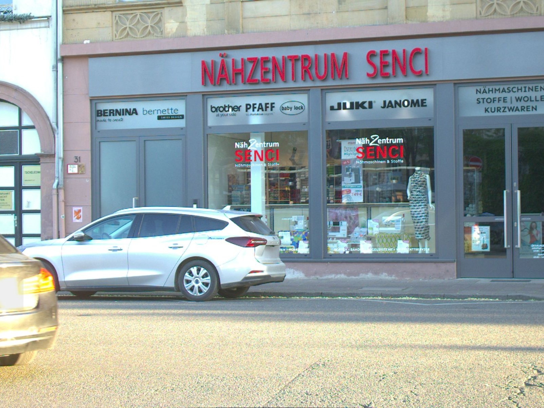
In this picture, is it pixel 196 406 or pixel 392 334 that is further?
pixel 392 334

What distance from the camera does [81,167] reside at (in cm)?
2336

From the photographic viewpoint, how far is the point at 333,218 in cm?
2179

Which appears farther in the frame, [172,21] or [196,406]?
[172,21]

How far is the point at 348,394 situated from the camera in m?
8.55

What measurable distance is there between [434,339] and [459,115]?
979 cm

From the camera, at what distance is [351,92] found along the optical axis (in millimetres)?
21595

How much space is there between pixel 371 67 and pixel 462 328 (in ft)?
30.9

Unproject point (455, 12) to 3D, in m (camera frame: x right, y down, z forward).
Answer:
(3.31, -3.43, 21.05)

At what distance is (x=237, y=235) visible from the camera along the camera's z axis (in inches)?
702

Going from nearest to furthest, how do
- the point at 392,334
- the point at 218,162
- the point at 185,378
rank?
the point at 185,378, the point at 392,334, the point at 218,162

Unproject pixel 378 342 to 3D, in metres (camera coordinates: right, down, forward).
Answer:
(1.05, 1.37, 11.53)

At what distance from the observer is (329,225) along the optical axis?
71.6ft

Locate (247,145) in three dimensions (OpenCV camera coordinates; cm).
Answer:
(-48, -111, 2234)

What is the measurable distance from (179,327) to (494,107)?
9532 millimetres

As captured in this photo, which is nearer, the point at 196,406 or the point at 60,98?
the point at 196,406

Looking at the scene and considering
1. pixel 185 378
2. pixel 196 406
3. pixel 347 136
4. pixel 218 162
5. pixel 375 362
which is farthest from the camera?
pixel 347 136

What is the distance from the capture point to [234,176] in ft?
80.1

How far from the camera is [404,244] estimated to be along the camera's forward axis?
22.2 meters

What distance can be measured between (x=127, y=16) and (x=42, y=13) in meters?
1.89

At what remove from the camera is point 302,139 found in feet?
83.9

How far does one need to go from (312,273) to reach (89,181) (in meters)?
4.98

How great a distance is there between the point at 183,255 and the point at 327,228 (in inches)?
181
